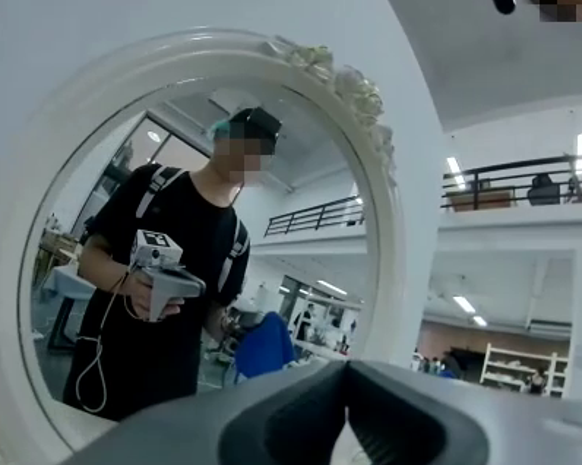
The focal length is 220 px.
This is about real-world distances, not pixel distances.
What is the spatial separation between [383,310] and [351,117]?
342 mm

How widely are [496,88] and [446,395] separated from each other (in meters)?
4.652

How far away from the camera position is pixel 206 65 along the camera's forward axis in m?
0.219

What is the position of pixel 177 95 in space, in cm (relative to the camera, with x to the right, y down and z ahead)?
(-14.0, -16.2, 24.1)

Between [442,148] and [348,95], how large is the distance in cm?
69.7

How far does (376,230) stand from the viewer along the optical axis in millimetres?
389

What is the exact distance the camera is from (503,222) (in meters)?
1.748

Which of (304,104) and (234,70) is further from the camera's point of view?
(304,104)

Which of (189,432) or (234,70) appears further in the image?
(234,70)

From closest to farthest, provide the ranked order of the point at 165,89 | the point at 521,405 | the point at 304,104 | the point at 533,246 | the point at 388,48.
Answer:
1. the point at 521,405
2. the point at 165,89
3. the point at 304,104
4. the point at 388,48
5. the point at 533,246

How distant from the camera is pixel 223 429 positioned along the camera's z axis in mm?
47

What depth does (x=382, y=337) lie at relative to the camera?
35.2 centimetres

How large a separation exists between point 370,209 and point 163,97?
0.357 meters

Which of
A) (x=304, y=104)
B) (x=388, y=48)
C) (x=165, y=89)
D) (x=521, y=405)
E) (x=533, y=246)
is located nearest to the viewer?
(x=521, y=405)

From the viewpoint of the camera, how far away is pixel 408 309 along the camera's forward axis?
46.2 cm

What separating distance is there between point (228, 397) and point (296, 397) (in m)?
0.024

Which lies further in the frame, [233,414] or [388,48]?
[388,48]

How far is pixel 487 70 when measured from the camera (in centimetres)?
226.9

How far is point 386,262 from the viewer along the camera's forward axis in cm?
37.5

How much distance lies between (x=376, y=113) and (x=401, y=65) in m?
0.459

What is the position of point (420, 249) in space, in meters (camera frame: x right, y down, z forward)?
(0.346, 0.042, 0.525)

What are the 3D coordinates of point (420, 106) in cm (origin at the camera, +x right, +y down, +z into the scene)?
(41.8, -44.9, 62.0)

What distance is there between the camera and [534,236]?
1460 millimetres
